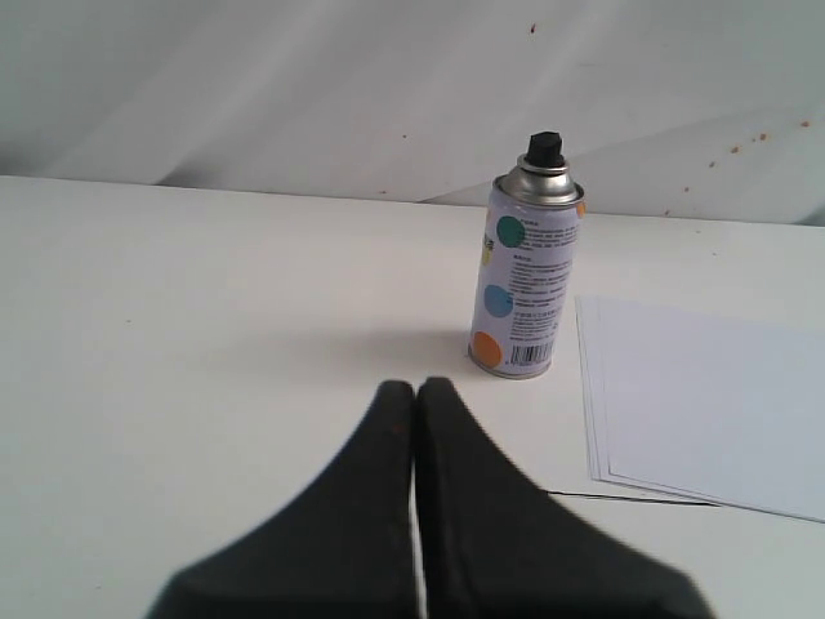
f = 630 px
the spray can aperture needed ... 2.2 inches
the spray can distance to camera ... 15.8 inches
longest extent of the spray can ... 6.5 inches
